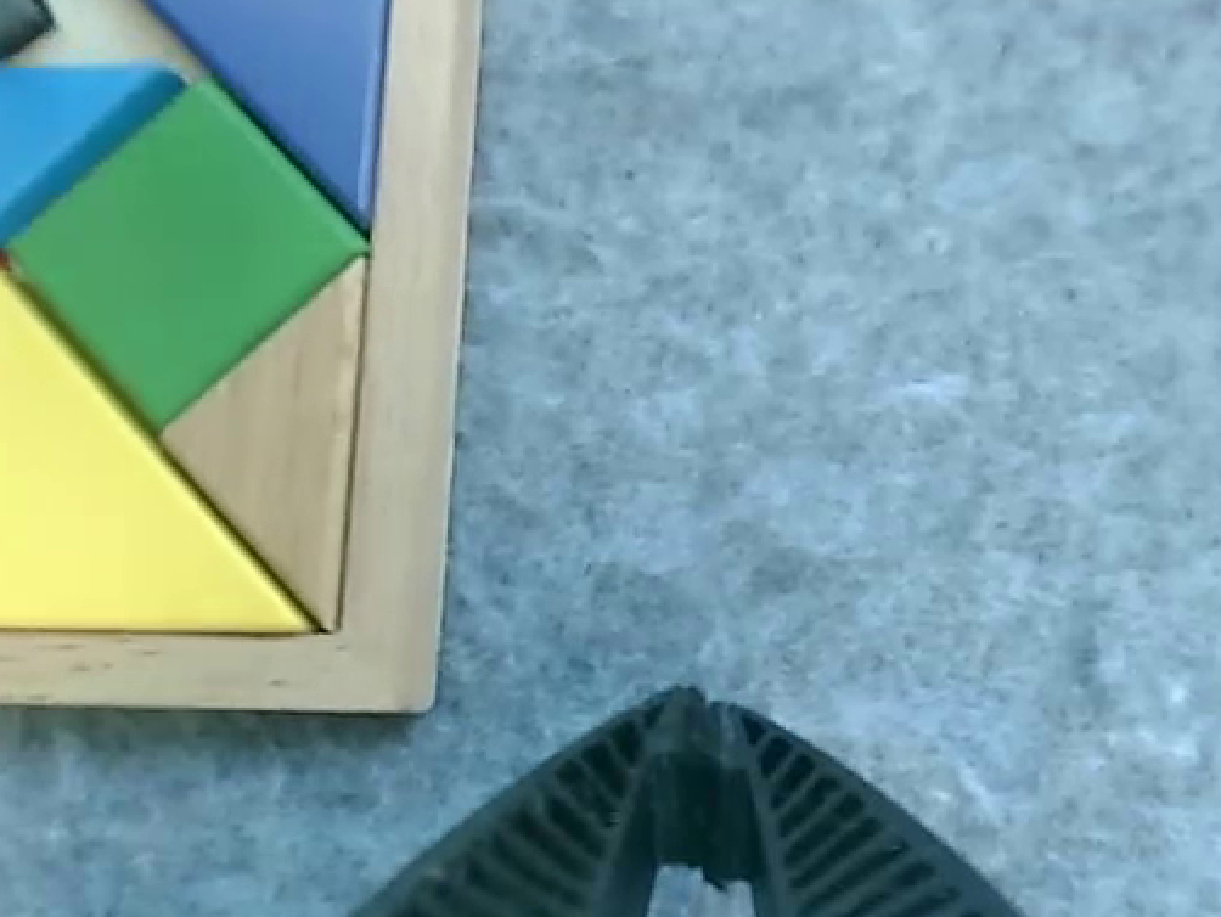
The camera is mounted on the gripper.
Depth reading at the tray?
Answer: About 5.6in.
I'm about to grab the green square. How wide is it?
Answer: Just about 1.4in.
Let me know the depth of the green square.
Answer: Roughly 5.6in.
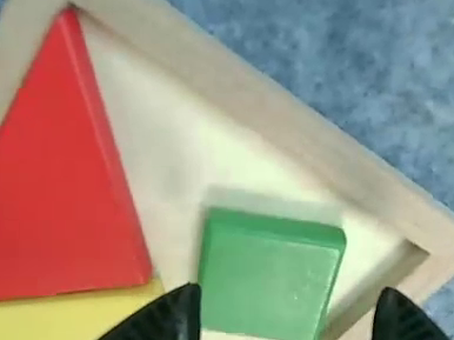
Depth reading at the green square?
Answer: About 5.3in.
